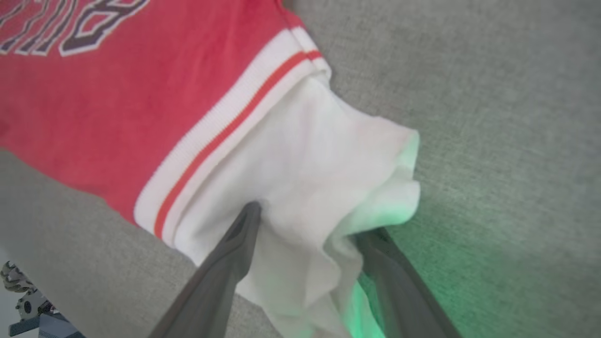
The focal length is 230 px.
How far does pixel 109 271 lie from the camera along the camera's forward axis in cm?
13.3

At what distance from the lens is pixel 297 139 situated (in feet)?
0.295

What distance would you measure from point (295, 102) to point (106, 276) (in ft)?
0.497

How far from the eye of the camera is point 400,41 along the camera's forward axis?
95 millimetres

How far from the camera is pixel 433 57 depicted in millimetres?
92

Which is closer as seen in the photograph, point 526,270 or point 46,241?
point 526,270

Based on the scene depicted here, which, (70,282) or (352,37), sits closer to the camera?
(352,37)

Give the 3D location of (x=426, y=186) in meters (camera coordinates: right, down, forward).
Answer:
(0.050, 0.007, 0.091)

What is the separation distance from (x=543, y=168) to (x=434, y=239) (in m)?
0.048

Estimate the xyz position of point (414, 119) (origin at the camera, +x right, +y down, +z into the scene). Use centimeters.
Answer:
(4.6, -2.0, 9.2)

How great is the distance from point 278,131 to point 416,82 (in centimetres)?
5.9

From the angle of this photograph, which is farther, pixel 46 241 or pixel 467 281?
pixel 46 241

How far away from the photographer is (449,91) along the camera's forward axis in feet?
0.297

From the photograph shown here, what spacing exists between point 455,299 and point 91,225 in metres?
0.191

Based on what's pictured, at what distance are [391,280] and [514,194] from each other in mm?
61

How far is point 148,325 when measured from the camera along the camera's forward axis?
0.127 meters

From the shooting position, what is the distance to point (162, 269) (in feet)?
0.399

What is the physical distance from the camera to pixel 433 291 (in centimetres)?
9.1

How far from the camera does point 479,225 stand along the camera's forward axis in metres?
0.087

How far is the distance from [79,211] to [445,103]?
0.204m

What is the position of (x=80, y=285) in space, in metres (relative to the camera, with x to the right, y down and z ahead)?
(-0.140, 0.075, 0.142)
